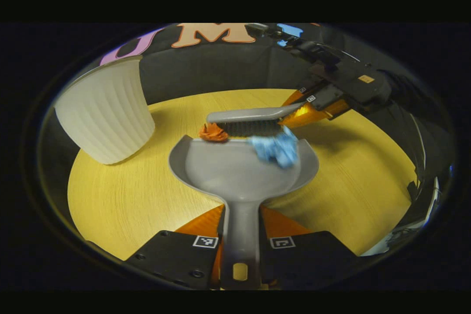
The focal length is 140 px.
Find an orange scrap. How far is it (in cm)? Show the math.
Position in the image: (211, 133)
Edge pixels: (199, 131), (227, 133)
Size in pixels = √((227 − 199)² + (133 − 131)²) = 28 px
Physical size ≈ 4.8 cm
Depth = focal length × physical size / size in pixels = 140 × 4.8 / 28 = 24.0 cm
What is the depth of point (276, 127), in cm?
22.9
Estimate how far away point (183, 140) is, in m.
0.212
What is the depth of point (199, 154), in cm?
21.6
